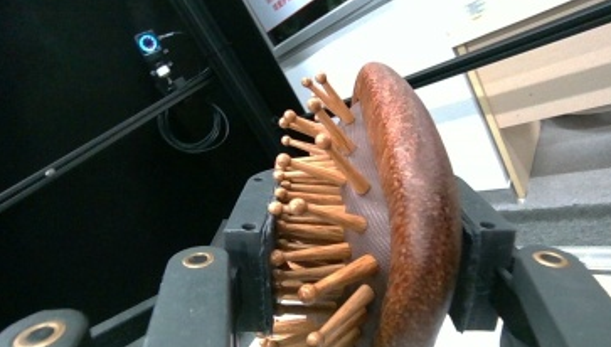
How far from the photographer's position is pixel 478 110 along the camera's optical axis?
128.0cm

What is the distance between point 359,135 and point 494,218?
43 millimetres

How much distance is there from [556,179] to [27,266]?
1.822m

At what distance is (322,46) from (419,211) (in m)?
1.488

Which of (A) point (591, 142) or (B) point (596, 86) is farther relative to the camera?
(A) point (591, 142)

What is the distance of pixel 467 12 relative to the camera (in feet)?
3.740

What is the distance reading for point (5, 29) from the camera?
1.081 metres

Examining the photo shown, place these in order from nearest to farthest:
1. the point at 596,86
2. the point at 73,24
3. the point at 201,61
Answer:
the point at 596,86 < the point at 73,24 < the point at 201,61

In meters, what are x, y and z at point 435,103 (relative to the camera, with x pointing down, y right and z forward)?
(-0.260, 0.483, 1.344)

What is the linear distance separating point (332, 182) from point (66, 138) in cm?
129.4

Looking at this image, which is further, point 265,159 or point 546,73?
point 265,159

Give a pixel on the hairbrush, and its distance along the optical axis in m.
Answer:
(393, 226), 0.072 m

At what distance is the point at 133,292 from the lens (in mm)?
1242

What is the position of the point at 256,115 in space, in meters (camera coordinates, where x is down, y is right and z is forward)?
(-0.230, -0.192, 1.462)

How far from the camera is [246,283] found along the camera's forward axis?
82mm

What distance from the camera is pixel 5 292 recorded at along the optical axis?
1.024 m

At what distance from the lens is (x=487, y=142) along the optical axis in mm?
1330

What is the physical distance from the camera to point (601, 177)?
50.17 inches
